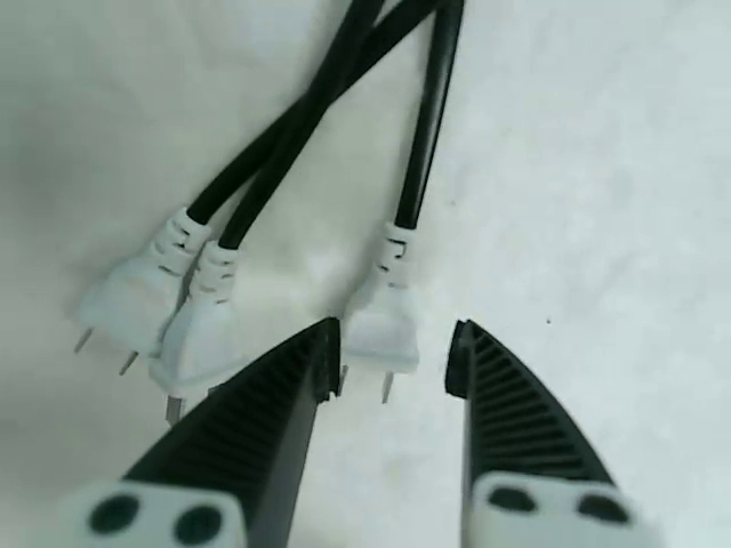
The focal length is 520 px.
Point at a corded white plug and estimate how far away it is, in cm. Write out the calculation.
Location: (133, 303)
Edge pixels: (110, 273), (179, 303)
Size in the image = sqrt((179 - 110)^2 + (303 - 273)^2) = 75 px
Physical size ≈ 1.8 cm
Distance = focal length * physical size / size in the image = 520 * 1.8 / 75 = 12.5 cm
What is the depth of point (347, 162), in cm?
11.7
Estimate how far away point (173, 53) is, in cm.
10.6
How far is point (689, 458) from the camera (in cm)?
16.6
